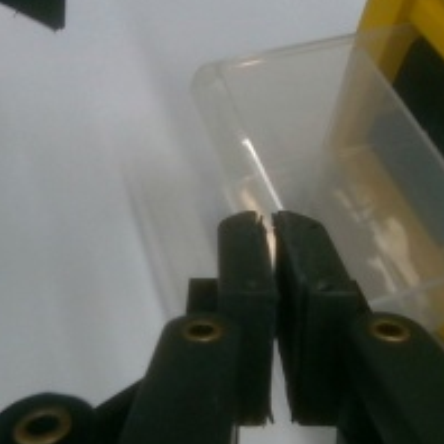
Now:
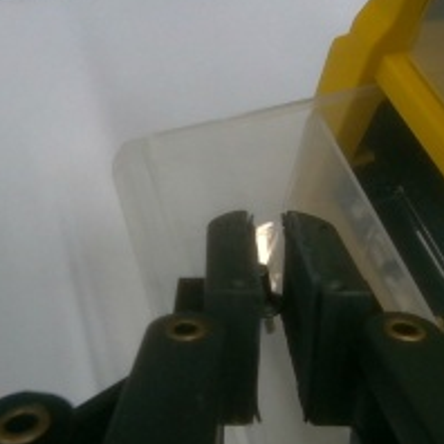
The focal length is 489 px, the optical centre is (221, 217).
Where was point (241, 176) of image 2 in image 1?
[292, 106]
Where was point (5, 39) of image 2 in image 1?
hidden
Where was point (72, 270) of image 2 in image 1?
[133, 206]
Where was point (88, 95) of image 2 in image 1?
[138, 62]
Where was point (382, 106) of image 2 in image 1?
[415, 42]
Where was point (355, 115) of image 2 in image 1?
[391, 52]
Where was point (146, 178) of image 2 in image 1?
[223, 89]
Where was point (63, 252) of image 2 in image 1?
[124, 191]
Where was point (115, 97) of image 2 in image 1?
[162, 64]
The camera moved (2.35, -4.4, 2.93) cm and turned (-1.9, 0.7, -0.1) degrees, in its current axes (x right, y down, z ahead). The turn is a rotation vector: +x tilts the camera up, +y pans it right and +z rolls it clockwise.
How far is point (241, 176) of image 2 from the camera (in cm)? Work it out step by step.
In image 1: (292, 106)
Lens distortion: small
With the camera's turn undone = (292, 106) rotated by (1.9, -0.7, 0.1) degrees = (287, 89)
Disparity in y = 89 − 176 = -87 px
Pixels from centre = 89 − 217 = -128 px
Depth = (focal length × move down − pixels from centre × move ahead) / disparity = (489 × (-4.4) − (-128) × 2.93) / (-87) = (-2151.6 − (-375.04)) / (-87) = -1776.56 / (-87) = 20.4 cm
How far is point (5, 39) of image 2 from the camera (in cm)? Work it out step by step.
In image 1: hidden, so can't triangulate
Depth ≈ 34.2 cm
